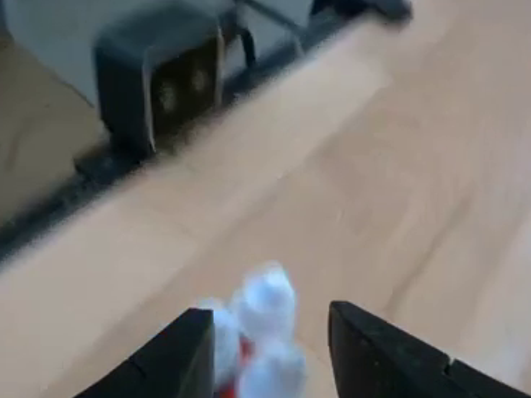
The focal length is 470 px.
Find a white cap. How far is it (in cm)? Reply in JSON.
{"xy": [271, 379], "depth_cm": 11.3}
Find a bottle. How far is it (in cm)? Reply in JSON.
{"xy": [264, 296], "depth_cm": 12.1}
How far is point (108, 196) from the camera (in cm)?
18.7
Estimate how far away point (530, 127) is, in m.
0.25
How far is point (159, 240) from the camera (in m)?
0.18
